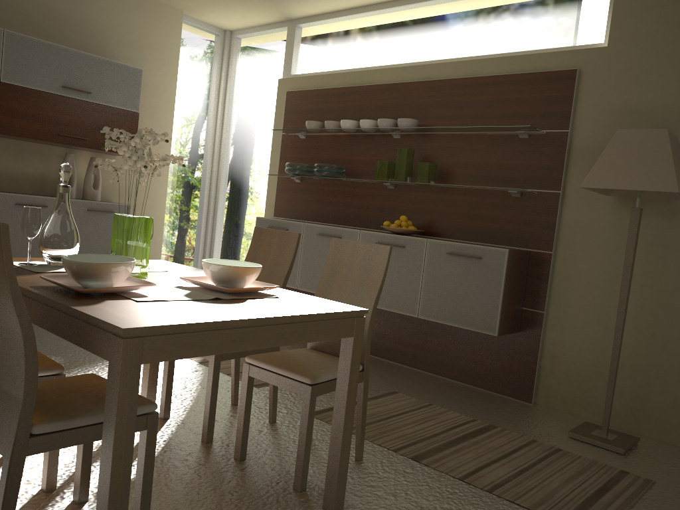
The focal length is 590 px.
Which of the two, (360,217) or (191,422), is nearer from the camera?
(191,422)

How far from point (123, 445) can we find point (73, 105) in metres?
4.13

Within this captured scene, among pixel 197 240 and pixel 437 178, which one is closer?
pixel 437 178

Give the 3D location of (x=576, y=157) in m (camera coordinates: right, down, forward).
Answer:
(1.56, -0.64, 3.88)

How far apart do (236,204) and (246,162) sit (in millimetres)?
460

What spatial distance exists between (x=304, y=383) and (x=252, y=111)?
439 centimetres

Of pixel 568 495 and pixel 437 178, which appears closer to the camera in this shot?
pixel 568 495

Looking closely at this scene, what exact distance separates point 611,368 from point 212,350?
8.53ft

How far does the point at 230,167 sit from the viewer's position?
6432 millimetres

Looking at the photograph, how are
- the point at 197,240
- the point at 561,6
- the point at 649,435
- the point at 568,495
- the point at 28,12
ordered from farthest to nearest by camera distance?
1. the point at 197,240
2. the point at 28,12
3. the point at 561,6
4. the point at 649,435
5. the point at 568,495

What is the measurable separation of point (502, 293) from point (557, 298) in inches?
17.4

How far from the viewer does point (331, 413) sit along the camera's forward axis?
3.37 m

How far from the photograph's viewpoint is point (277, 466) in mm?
2605

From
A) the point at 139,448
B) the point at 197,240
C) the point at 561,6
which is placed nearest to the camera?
the point at 139,448

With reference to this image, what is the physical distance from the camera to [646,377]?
3.58m

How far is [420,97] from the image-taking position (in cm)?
464

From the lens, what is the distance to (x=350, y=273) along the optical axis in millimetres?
2810

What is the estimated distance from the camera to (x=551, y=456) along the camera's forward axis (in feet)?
10.1

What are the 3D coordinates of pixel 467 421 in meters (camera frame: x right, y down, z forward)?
(0.76, 0.99, 3.50)

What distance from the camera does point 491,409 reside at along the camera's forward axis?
149 inches

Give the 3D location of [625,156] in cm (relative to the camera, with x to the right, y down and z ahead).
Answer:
(156, -54, 322)

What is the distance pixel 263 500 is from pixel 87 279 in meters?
1.09

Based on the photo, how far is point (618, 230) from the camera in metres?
3.70
